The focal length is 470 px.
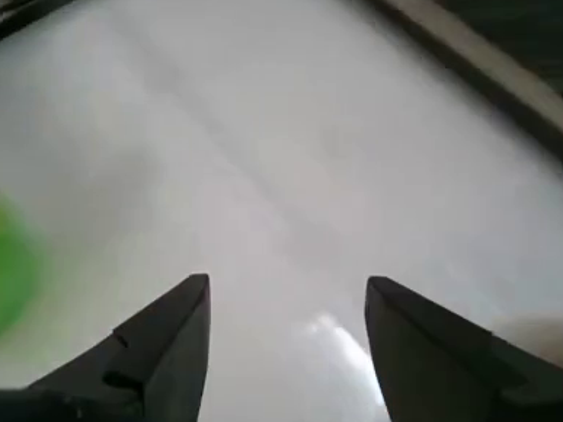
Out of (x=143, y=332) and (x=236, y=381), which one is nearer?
(x=143, y=332)

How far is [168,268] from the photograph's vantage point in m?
0.340

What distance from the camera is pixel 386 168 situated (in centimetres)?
35.9

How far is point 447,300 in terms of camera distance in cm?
30.3

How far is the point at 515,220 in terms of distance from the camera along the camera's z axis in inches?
12.77

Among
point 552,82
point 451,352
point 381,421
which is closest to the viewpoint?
point 451,352

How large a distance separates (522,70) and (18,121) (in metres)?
0.442

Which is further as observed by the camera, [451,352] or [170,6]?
[170,6]

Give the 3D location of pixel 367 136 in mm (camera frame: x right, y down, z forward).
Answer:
(66, -58, 376)

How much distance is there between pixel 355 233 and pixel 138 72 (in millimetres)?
263

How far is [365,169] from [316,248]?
0.074 meters

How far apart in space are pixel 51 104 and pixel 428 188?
13.67 inches

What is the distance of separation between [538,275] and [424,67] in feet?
0.626

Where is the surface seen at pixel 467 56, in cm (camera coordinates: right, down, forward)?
(14.9, -12.5, 39.5)

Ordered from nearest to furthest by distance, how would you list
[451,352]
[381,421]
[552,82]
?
[451,352] → [381,421] → [552,82]

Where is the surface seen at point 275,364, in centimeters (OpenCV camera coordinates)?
(-0.4, 9.6, 29.6)

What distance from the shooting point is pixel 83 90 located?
439mm

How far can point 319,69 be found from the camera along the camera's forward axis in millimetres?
418

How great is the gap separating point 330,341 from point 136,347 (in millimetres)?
245

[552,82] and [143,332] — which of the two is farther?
[552,82]

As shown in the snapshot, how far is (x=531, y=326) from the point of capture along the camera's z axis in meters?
0.289

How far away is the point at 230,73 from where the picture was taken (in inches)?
16.85

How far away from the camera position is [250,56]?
1.432 ft
